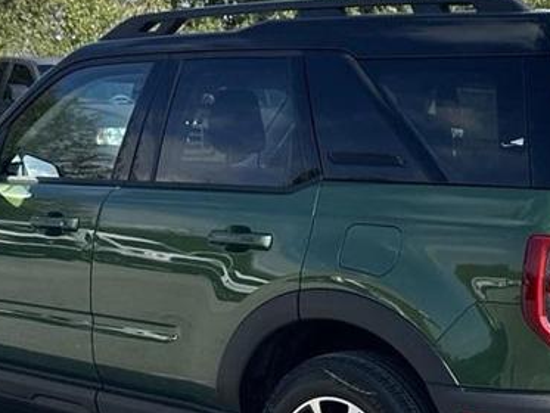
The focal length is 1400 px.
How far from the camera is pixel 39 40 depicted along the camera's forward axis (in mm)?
26352

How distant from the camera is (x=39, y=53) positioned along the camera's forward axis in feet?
85.8

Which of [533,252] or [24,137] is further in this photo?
[24,137]

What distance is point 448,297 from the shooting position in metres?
4.06

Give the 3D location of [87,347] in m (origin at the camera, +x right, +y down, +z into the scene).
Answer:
(-0.70, 0.53, 5.26)

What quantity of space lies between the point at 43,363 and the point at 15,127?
1019mm

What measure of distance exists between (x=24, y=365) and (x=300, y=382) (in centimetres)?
157

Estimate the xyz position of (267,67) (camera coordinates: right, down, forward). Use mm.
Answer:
(-25, -481, 4857)

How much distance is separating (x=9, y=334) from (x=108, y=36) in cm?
126

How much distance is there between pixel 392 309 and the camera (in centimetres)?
419

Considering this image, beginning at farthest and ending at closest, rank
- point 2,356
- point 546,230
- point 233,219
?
1. point 2,356
2. point 233,219
3. point 546,230

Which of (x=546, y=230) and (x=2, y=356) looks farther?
(x=2, y=356)

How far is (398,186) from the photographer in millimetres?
4317

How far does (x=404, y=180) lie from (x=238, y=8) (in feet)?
3.90

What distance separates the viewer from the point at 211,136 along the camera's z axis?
4.99m

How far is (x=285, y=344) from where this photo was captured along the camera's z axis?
15.4 feet

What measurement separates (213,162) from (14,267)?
43.2 inches

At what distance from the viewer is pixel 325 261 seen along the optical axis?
14.4ft

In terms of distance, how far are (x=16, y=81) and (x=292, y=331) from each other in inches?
583

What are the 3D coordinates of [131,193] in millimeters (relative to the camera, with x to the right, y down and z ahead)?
(-524, -45, 5155)

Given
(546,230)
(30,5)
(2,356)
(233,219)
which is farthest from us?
(30,5)

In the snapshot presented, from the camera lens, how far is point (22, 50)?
26.4 metres

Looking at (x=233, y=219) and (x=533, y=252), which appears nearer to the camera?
(x=533, y=252)
